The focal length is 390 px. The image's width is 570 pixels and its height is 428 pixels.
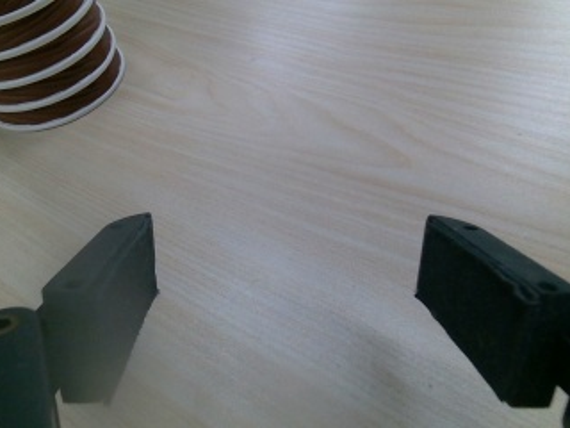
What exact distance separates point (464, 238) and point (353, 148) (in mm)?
104

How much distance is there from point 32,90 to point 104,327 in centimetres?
17.3

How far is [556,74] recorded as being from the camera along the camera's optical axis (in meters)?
0.207

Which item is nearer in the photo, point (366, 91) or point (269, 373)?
point (269, 373)

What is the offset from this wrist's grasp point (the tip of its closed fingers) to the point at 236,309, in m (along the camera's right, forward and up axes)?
(-0.018, 0.031, -0.029)

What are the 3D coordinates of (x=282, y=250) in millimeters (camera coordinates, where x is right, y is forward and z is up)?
(-1, 156, -15)

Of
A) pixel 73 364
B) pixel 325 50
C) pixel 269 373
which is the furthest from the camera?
pixel 325 50

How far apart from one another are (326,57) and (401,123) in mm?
65

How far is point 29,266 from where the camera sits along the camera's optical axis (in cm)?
15.6

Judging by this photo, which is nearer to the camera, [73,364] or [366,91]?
[73,364]

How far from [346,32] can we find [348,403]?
20.5 cm

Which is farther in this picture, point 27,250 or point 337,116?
point 337,116

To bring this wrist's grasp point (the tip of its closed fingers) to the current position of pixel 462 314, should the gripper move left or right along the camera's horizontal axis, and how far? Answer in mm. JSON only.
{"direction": "right", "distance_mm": 39}

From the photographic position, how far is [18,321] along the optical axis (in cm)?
5.9

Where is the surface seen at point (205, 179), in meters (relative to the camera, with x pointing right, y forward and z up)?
(-0.037, 0.179, 0.016)

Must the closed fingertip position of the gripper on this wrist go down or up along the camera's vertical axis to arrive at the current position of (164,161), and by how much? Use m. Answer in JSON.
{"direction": "up", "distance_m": 0.032}

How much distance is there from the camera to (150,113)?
207 millimetres

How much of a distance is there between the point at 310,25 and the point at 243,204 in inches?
5.51

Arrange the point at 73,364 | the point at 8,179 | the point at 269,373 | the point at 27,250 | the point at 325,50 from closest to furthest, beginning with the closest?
the point at 73,364 < the point at 269,373 < the point at 27,250 < the point at 8,179 < the point at 325,50

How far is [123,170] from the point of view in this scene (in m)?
0.184

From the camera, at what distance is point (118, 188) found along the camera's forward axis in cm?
17.8

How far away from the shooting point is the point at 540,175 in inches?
6.78

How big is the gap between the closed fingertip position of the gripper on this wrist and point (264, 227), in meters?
0.051

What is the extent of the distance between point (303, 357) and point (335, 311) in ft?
0.067

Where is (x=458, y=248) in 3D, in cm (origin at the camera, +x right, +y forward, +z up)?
(3.7, 8.6, -0.7)

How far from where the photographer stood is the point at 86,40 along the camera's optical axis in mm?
189

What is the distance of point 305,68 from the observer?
0.724ft
